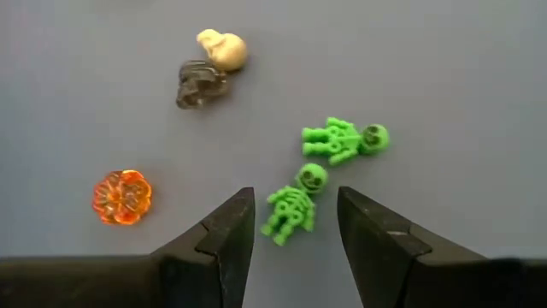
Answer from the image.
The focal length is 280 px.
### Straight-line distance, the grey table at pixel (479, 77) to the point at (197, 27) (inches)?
5.3 inches

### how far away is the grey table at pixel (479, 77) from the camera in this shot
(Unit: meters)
0.121 meters

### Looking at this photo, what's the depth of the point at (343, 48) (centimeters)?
13.0 centimeters

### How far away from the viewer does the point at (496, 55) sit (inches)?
4.8 inches

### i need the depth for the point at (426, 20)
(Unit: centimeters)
12.9 centimeters

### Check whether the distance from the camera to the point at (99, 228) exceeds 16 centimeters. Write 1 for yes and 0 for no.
0

